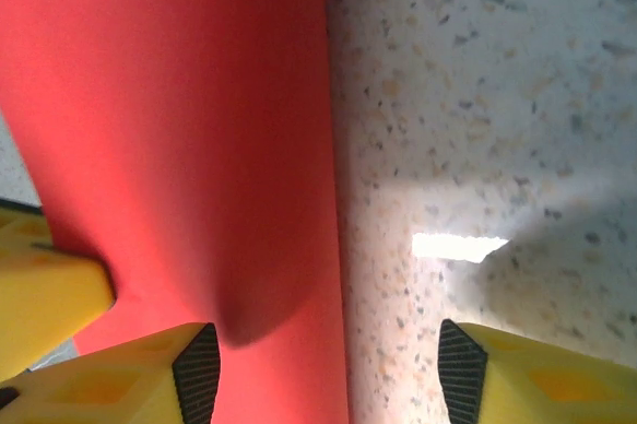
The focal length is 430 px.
**Question:** Determine how far the end effector tips are from the red sheet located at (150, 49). Roughly is fine. Tell me briefly.
**Answer:** approx 68 mm

